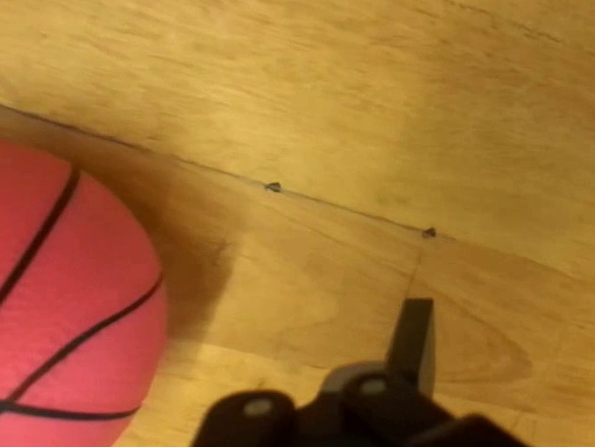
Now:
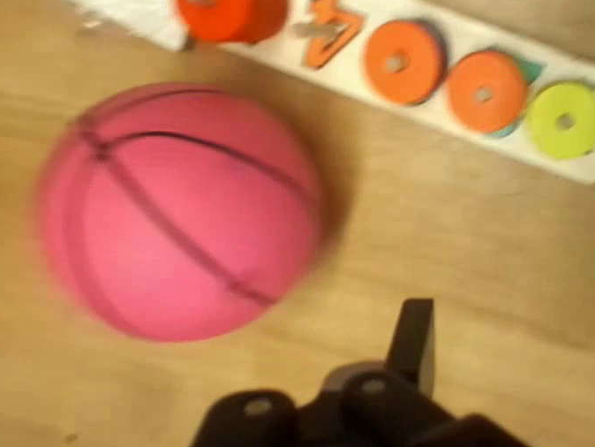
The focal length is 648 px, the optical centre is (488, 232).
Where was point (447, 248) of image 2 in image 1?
out of view
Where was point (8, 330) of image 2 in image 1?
out of view
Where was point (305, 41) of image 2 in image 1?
out of view
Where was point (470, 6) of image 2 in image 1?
out of view
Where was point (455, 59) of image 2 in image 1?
out of view
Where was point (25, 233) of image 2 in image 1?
out of view
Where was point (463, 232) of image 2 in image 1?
out of view
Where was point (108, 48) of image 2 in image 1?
out of view
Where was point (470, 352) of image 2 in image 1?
out of view
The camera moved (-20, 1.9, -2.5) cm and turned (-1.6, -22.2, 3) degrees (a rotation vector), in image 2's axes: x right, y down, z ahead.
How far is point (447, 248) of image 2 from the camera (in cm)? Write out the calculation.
In image 1: out of view, so can't triangulate
Estimated depth ~ 35.8 cm
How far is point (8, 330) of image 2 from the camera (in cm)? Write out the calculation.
In image 1: out of view, so can't triangulate
Estimated depth ~ 41.9 cm
